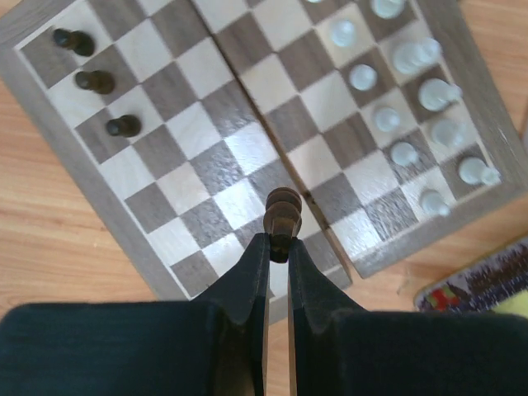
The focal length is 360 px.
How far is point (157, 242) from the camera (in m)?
0.27
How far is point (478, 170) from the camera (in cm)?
24.4
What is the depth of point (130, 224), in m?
0.27
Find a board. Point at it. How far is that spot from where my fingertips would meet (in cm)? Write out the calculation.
Where the fingertips would meet: at (279, 246), depth ~ 14.9 cm
Board: at (197, 157), depth ~ 25.5 cm
Forward = object depth - fingertip depth = 25.5 - 14.9 = 10.6 cm
Right of the fingertips ~ -5.9 cm
Down from the fingertips ~ -5.0 cm
Total distance = sqrt(forward**2 + right**2 + down**2) = sqrt(10.6**2 + (-5.9)**2 + (-5.0)**2) = 13.1 cm
